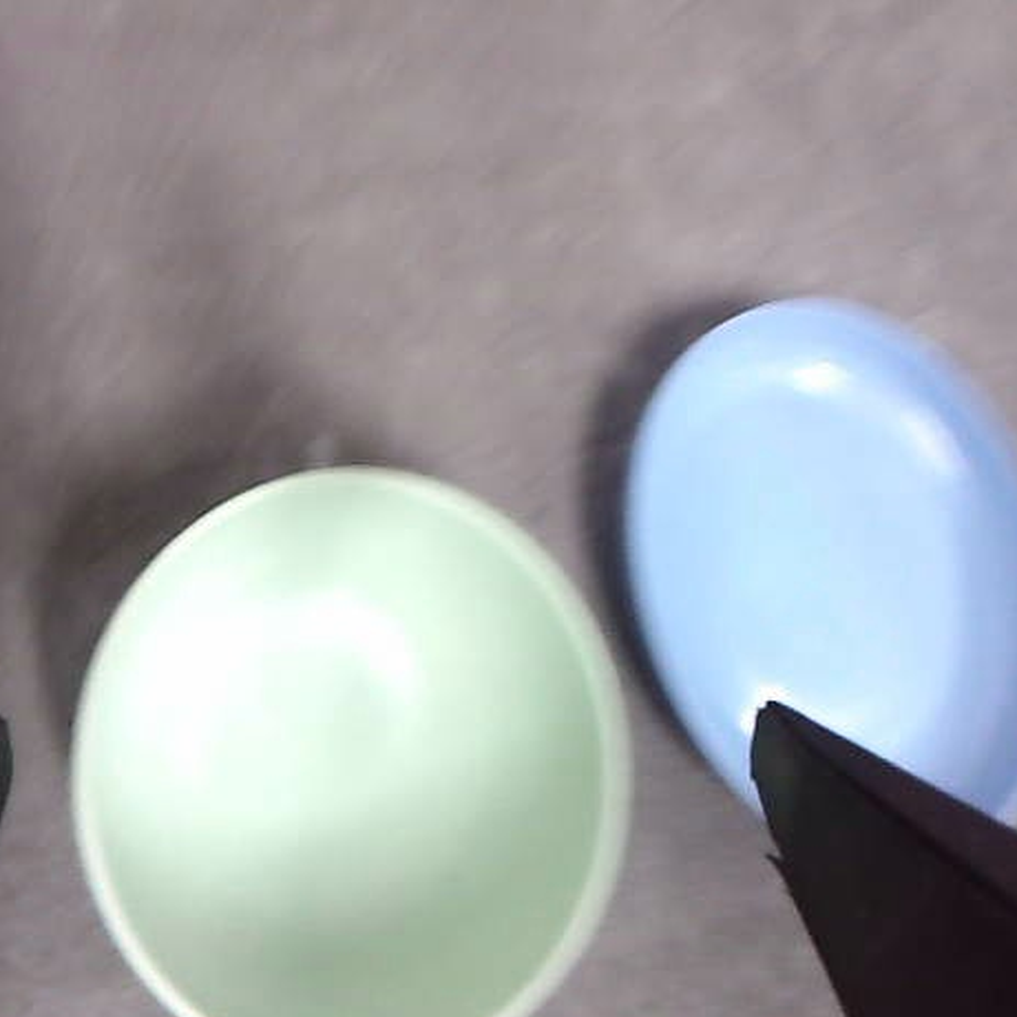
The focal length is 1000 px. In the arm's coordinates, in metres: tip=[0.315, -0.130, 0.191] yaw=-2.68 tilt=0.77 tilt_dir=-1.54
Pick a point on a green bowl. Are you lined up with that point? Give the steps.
Green bowl: pixel (352, 741)
Going straight down, the gripper lands at: (167, 791)
Error right in the picture ≈ 0.055 m
Error up in the picture ≈ 0.015 m
Picture right, in the arm's axes = (cos(yaw), sin(yaw)) = (cos(-2.68), sin(-2.68)) = (-0.895, -0.445)
Picture up, in the arm's axes = (-sin(yaw), cos(yaw)) = (0.445, -0.895)
Move = error right · picture right + error up · picture up = 0.055 · (-0.895, -0.445) + 0.015 · (0.445, -0.895) = (-0.043, -0.038) m
New position = tip + move = (0.315, -0.130) + (-0.043, -0.038) = (0.272, -0.168) m
Length of the move = √((-0.043)² + (-0.038)²) = 0.057 m
Lined up (within 0.02 m)? 0.057 ≥ 0.02, so no
